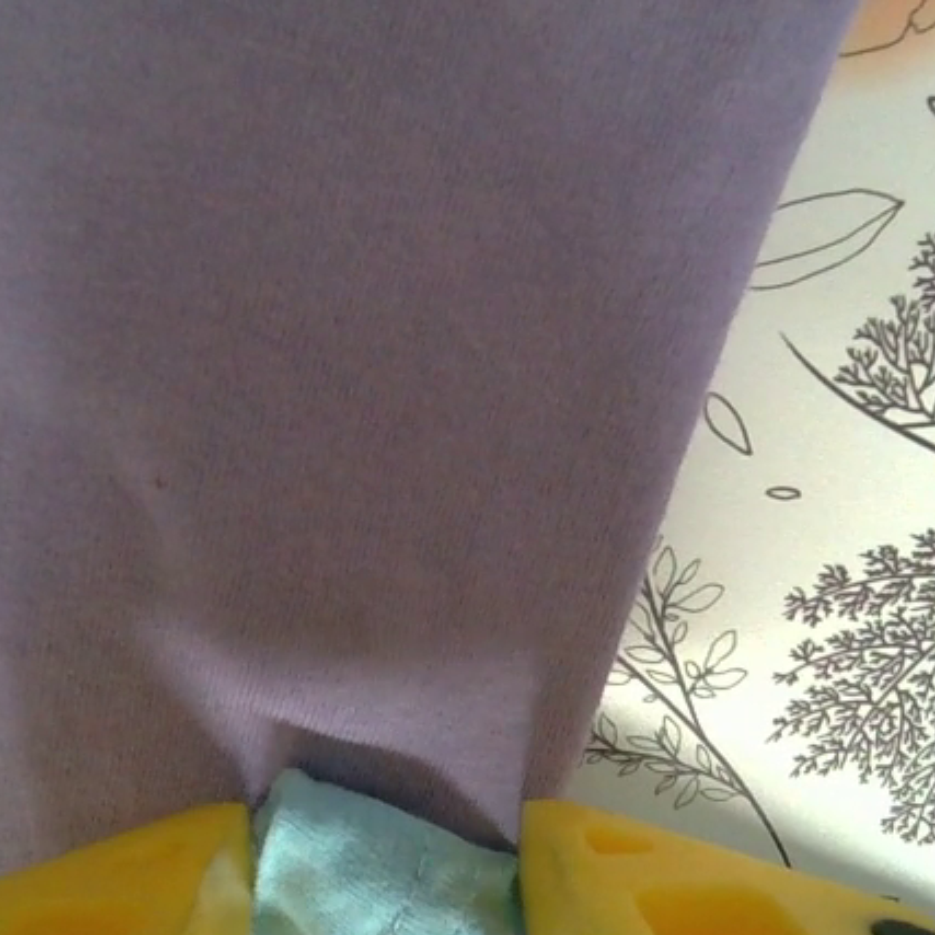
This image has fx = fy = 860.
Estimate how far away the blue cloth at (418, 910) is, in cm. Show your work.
True span: about 2.7 cm
Edges: (255, 910), (520, 910)
Apparent span = 520 - 255 = 265 px
Depth = focal length * true span / apparent span = 860 * 2.7 / 265 = 8.8 cm
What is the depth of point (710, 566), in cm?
10.1
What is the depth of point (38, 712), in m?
0.080
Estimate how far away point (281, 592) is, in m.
0.078
